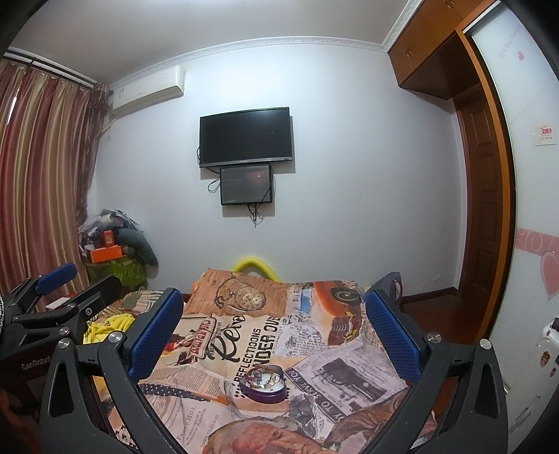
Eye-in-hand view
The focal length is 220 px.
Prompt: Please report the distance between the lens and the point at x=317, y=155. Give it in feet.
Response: 5.2

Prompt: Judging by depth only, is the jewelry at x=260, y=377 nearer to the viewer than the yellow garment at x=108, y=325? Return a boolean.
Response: true

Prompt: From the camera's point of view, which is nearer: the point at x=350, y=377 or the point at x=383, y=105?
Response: point at x=350, y=377

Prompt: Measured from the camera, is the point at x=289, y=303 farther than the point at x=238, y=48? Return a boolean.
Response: false

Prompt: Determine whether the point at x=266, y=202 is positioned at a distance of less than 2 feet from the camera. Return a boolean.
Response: false

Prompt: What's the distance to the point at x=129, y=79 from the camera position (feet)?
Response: 5.1

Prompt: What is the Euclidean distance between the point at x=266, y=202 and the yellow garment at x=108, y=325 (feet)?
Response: 4.3

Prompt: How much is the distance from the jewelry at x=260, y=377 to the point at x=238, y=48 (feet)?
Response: 7.6

